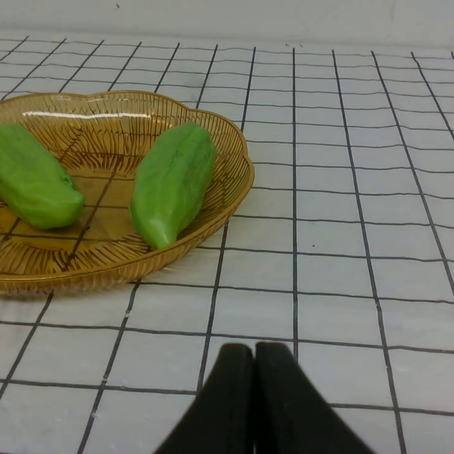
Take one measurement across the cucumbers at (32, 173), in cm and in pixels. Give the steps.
Physical size ~ 4.5 cm
Edge pixels: (2, 197), (54, 157)
Apparent size = sqrt((54 - 2)**2 + (197 - 157)**2) = 66 px
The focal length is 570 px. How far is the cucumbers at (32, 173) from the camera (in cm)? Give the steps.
Depth = focal length * physical size / apparent size = 570 * 4.5 / 66 = 38.9 cm
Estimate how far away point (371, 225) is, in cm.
40.5
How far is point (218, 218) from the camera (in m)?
0.340
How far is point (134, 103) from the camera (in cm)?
48.9
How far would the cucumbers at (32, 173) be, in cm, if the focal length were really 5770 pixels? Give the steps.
Depth = focal length * physical size / apparent size = 5770 * 4.5 / 66 = 393.4 cm
